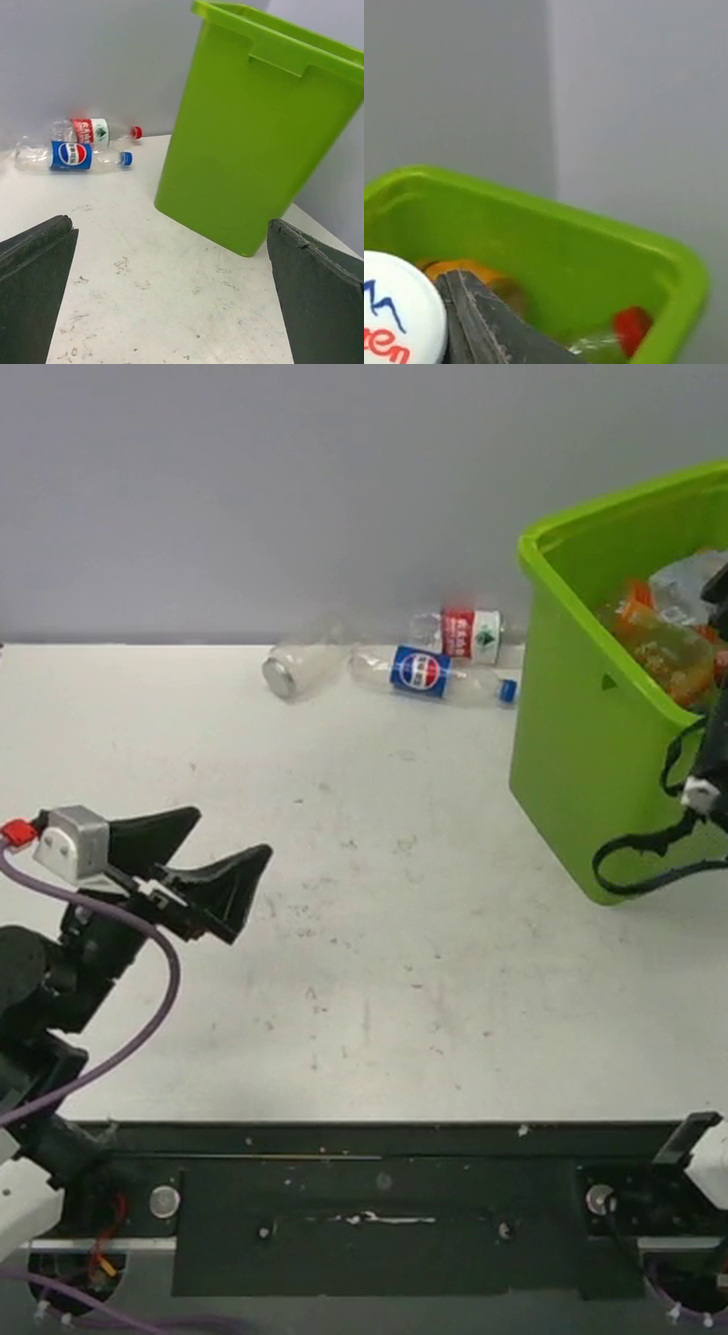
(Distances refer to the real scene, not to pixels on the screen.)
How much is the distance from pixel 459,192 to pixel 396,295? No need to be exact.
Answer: Roughly 456 millimeters.
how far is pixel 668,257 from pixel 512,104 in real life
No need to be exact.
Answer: Roughly 335 millimeters.
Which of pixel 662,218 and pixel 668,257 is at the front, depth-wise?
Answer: Pixel 668,257.
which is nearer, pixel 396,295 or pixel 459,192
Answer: Pixel 396,295.
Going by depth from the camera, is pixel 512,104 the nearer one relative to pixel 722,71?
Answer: No.
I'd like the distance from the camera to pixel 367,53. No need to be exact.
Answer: Roughly 624 millimeters.
